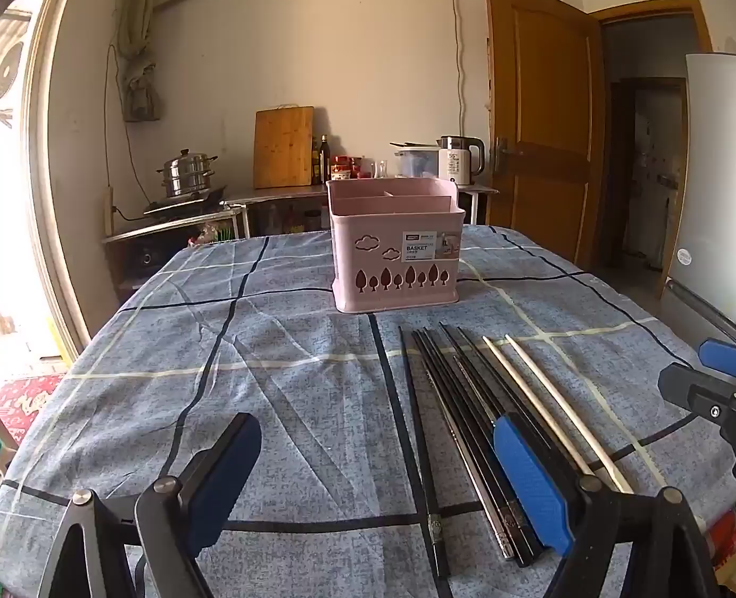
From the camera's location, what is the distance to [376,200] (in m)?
0.371

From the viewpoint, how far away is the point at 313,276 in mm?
465

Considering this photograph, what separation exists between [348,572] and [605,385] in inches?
10.07

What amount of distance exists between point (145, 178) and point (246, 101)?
0.723 m

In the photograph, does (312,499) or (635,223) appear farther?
(635,223)

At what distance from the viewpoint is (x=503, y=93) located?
1265 mm

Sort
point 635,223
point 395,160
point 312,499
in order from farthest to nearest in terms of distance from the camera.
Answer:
point 635,223
point 395,160
point 312,499

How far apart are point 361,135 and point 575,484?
1.833 metres

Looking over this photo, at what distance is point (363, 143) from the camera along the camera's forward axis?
165.1cm

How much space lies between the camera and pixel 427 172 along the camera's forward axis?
153.7 cm

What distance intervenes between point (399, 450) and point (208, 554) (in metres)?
0.138

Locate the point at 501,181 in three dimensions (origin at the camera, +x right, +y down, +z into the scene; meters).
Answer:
(0.652, -0.595, 1.460)

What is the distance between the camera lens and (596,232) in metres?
1.645

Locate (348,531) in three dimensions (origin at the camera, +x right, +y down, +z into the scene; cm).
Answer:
(-1.1, 12.4, 14.3)

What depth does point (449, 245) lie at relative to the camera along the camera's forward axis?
362mm

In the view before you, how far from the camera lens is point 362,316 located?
358mm

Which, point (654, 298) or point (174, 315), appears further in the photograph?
point (654, 298)

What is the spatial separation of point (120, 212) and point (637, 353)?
193.7 cm

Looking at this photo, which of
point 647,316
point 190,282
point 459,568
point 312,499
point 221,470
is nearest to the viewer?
point 221,470

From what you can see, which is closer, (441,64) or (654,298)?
(441,64)

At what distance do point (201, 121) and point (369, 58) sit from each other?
97.3 cm

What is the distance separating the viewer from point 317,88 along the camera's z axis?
1.492 meters

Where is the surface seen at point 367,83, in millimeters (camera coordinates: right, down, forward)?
(-13, -1185, 1509)
